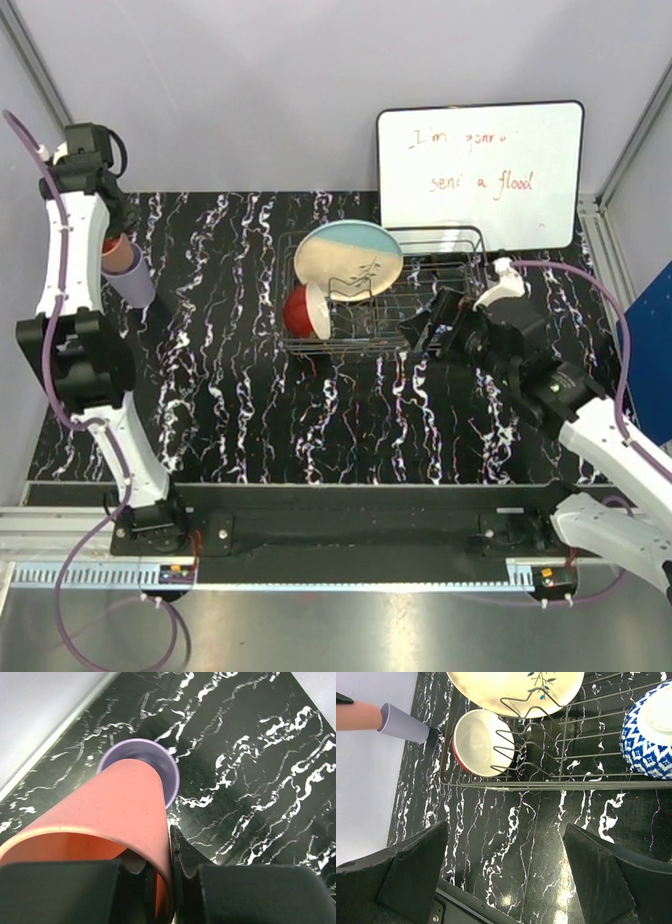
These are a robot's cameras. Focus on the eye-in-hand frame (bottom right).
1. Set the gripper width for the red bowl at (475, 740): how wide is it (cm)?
11.6 cm
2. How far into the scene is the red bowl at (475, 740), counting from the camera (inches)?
14.6 in
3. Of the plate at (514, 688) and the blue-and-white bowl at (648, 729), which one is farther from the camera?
the plate
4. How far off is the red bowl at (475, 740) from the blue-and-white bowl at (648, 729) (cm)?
26.1 cm
